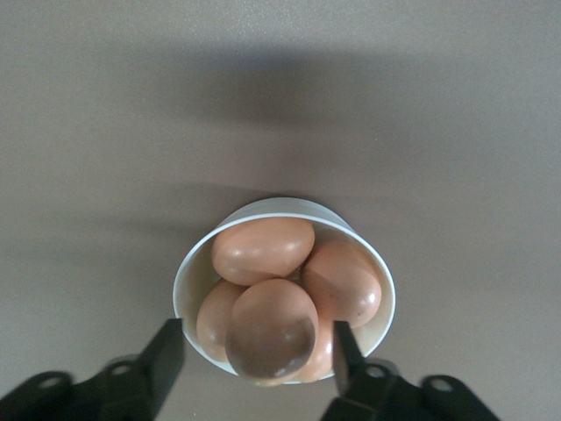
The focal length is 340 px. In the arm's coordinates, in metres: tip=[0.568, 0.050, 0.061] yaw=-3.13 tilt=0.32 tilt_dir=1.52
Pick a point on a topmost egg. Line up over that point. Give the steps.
Topmost egg: at (272, 338)
Going straight down, the gripper lands at: (260, 335)
Offset right in the picture ≈ 0.007 m
Offset up in the picture ≈ 0.010 m
Picture right, in the arm's axes = (cos(yaw), sin(yaw)) = (cos(-3.13), sin(-3.13)) = (-1.000, -0.012)
Picture up, in the arm's axes = (-sin(yaw), cos(yaw)) = (0.012, -1.000)
Move = offset right · picture right + offset up · picture up = 0.007 · (-1.000, -0.012) + 0.010 · (0.012, -1.000) = (-0.007, -0.010) m
Goal = tip + move = (0.568, 0.050) + (-0.007, -0.010) = (0.561, 0.040) m
Length of the move = √((-0.007)² + (-0.010)²) = 0.012 m
Lined up already (within 0.02 m)? 0.012 < 0.02, so yes
